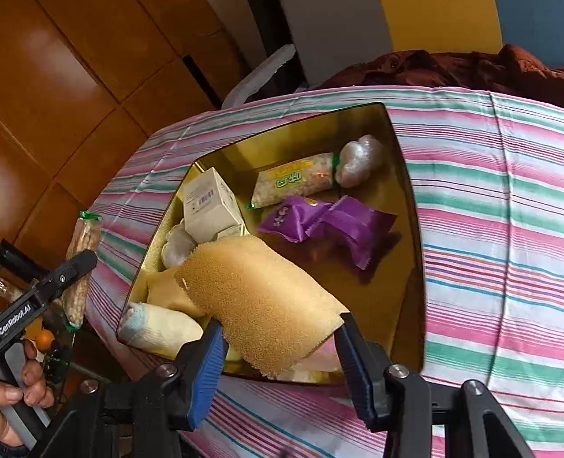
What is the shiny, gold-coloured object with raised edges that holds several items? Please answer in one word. Tray
In the actual world, the tan sponge near (261, 300) is how far from the white carton near (208, 207)? (Unit: cm) Round it. Reply in plain English. Straight-line distance, the tan sponge near (261, 300) to the white carton near (208, 207): 19 centimetres.
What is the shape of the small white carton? The carton is a rectangular box.
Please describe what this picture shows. A black gripper is at a tan, porous-looking item above a gold tray that holds a white carton, purple packets and other small items, set on a striped cloth.
